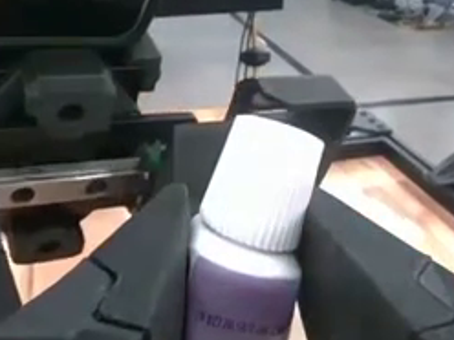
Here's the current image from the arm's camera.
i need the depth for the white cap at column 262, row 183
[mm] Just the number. 92
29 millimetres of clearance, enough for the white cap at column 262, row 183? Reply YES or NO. YES
